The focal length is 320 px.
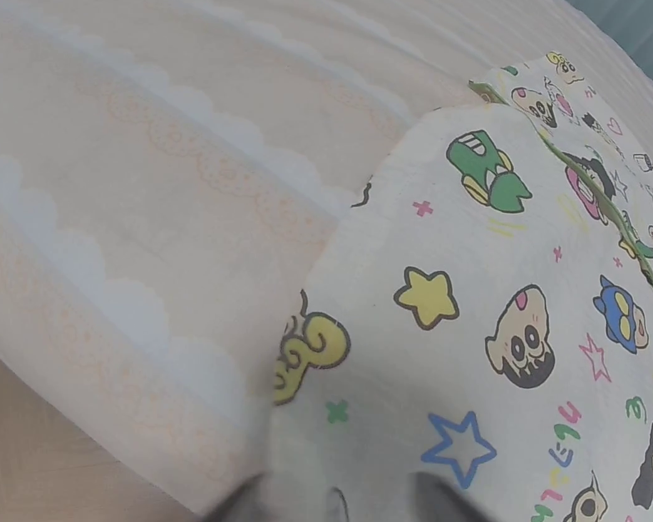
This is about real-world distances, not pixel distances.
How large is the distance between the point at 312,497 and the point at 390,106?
176 millimetres

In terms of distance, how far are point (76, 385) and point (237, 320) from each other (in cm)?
5.6

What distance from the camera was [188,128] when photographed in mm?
127

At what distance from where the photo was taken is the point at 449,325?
0.11 meters

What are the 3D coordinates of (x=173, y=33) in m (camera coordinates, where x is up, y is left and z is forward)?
(0.130, 0.085, 0.157)

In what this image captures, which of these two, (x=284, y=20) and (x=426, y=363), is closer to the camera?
(x=426, y=363)

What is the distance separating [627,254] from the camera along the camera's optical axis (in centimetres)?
16.6

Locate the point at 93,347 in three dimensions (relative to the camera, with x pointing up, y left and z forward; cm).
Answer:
(-2.4, 7.2, 8.5)

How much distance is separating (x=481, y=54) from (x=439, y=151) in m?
0.17

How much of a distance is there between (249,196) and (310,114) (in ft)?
0.18

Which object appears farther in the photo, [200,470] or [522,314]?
[522,314]

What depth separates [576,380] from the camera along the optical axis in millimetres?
110

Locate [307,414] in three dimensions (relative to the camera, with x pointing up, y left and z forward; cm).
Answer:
(-4.5, 0.6, 8.9)

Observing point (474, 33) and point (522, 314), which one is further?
point (474, 33)

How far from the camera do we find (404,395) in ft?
0.31

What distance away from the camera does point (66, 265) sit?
92 millimetres

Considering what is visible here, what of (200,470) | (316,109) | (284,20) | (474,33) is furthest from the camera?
(474,33)

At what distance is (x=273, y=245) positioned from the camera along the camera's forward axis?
0.11 m

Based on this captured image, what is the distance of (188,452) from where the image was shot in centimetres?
8.0

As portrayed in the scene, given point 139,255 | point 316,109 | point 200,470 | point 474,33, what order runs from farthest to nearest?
point 474,33 → point 316,109 → point 139,255 → point 200,470

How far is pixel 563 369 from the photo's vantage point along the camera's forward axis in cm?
11.0

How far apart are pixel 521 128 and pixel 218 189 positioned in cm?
17.1

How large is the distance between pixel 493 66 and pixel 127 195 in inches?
11.00
